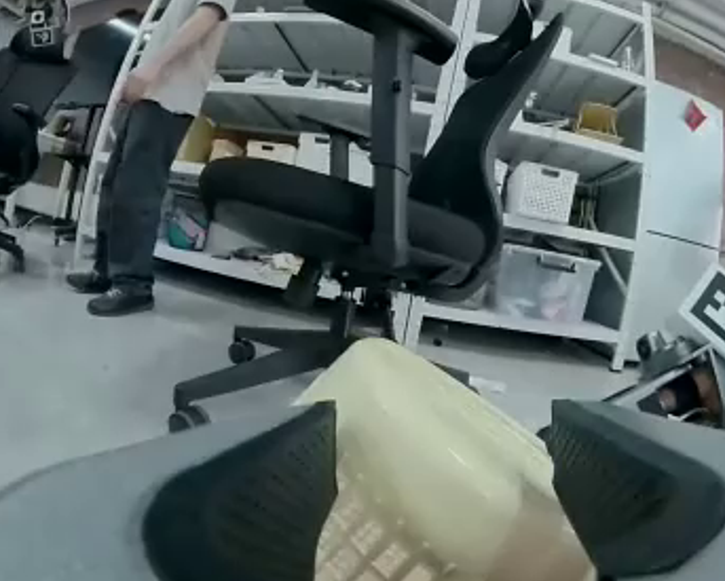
depth to the spot at (296, 134) (mm) = 1944
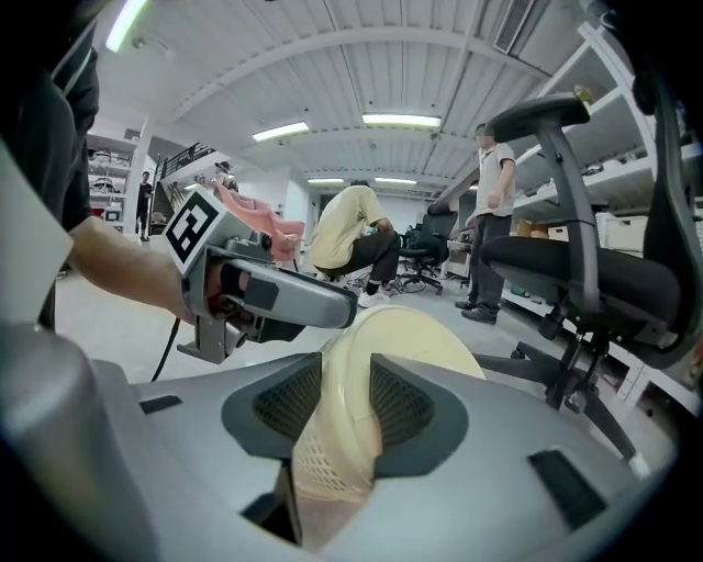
depth to the spot at (288, 153) (mm) = 3870
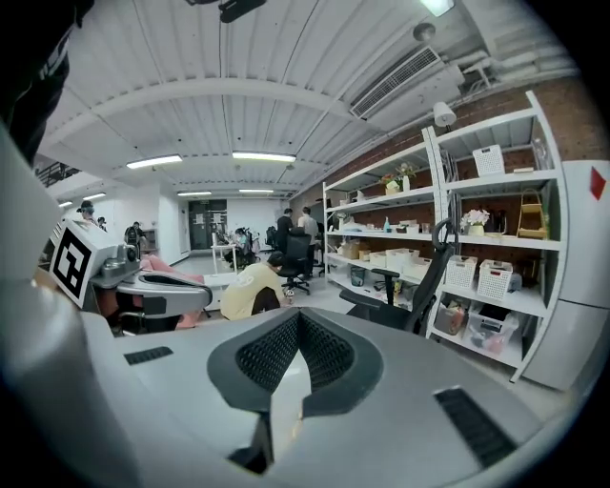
depth to the spot at (274, 122) (mm) = 2010
